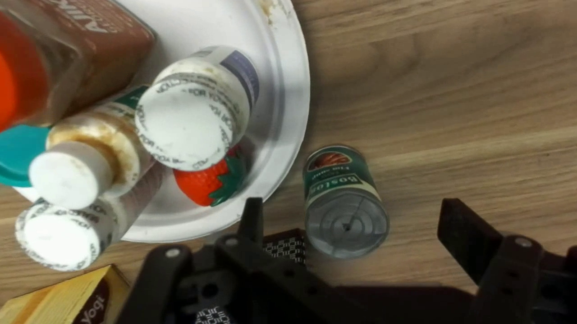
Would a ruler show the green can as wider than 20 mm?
Yes

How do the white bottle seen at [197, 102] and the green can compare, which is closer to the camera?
The white bottle

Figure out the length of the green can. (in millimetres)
~73 mm

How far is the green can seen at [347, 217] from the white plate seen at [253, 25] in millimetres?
~118 mm

